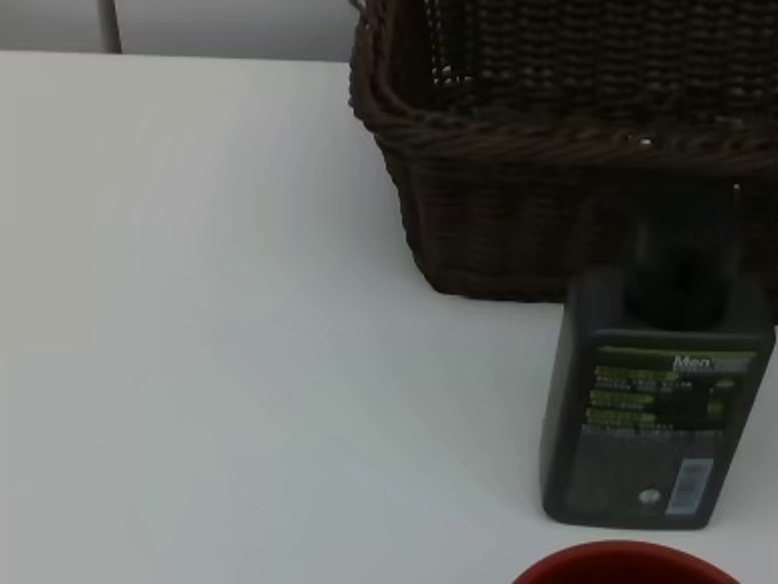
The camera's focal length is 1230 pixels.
(1) Which side of the image, right or left, is nearer to the bottle @ x=665, y=334?
A) left
B) right
Solution: B
(2) Which side edge of the image, left or right, would the dark brown basket @ x=522, y=91 reach if pushed sideways along the longest route out?
A) left
B) right
Solution: A
